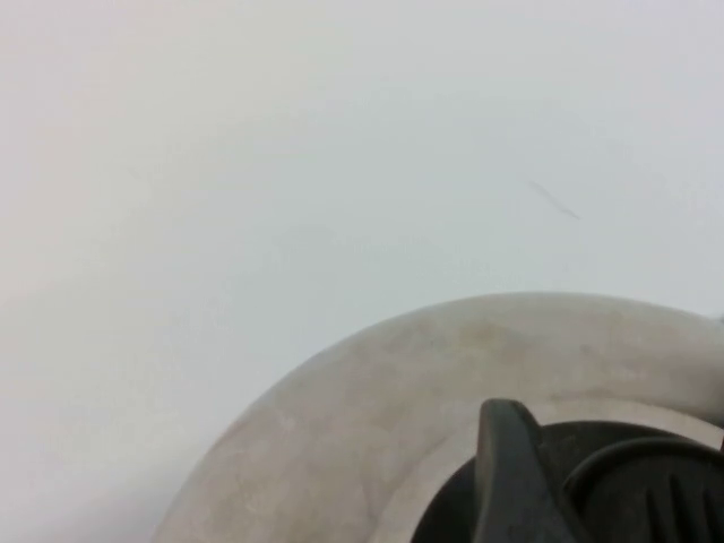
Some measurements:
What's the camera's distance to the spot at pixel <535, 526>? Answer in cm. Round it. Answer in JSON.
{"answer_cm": 8}
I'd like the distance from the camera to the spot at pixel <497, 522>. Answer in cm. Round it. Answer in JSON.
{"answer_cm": 8}
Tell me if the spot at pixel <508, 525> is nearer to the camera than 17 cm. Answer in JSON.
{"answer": true}
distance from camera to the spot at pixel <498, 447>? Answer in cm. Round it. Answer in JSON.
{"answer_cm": 9}
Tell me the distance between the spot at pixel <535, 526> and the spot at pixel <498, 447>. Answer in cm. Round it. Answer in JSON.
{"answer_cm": 2}
